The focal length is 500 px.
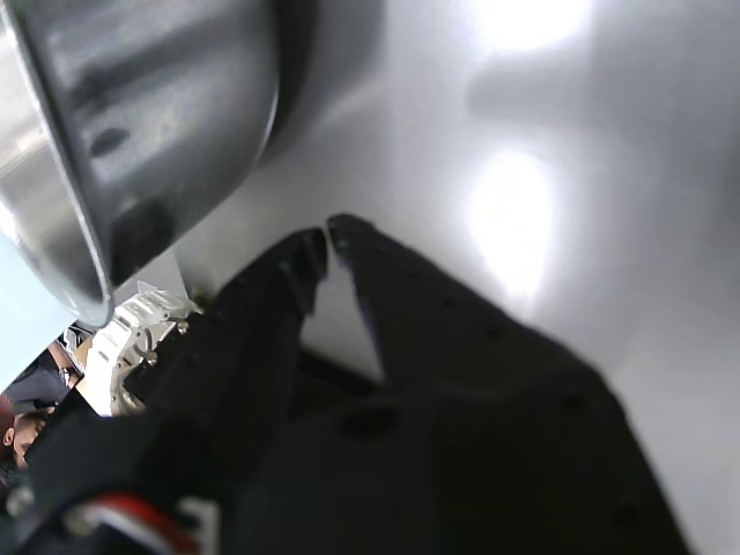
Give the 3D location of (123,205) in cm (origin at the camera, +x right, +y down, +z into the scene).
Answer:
(-6.4, -2.1, 12.3)

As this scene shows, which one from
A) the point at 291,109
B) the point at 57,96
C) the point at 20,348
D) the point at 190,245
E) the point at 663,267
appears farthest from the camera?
the point at 20,348

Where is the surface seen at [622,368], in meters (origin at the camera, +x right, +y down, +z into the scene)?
(0.102, 0.034, 0.169)

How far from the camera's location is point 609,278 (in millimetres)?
152

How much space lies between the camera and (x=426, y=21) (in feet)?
0.44

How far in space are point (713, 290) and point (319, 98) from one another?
158 mm

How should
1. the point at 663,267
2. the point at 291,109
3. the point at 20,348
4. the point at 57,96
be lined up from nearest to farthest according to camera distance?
1. the point at 57,96
2. the point at 663,267
3. the point at 291,109
4. the point at 20,348

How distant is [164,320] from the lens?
1.050 feet

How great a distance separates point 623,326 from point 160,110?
16.7 cm

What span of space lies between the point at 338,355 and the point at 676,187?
20.8cm

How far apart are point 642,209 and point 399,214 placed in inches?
3.76

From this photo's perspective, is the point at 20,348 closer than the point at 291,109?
No

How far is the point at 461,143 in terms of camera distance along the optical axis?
0.16m

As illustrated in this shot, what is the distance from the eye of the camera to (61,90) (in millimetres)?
91

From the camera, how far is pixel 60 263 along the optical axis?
0.22 metres

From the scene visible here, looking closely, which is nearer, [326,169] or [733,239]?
[733,239]

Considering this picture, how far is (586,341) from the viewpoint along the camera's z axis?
0.17 m

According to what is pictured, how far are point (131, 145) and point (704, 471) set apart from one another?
256 millimetres

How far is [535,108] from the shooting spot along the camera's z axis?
133mm

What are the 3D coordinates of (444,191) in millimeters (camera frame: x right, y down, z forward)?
(31, -32, 175)

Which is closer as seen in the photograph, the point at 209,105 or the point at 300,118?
the point at 209,105

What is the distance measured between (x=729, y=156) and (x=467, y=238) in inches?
4.09

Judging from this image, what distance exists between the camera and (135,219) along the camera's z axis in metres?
0.13
